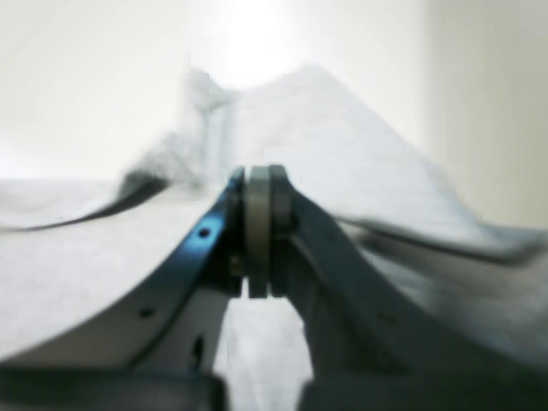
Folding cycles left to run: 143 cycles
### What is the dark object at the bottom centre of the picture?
A gripper

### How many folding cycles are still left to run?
There are 143 cycles left to run.

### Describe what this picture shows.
A blurry close-up shows a dark gripper reaching over a crumpled, pale grey-white piece of fabric on a light surface.

### How far does the camera sit from point (91, 256)? A rough figure will do.
199 mm

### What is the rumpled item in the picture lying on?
A pale, flat surface

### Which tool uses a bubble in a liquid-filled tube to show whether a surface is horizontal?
A spirit level uses a bubble to show whether a surface is horizontal.

### Give the depth of point (172, 230) relative to the camera. A rough figure will do.
201 mm

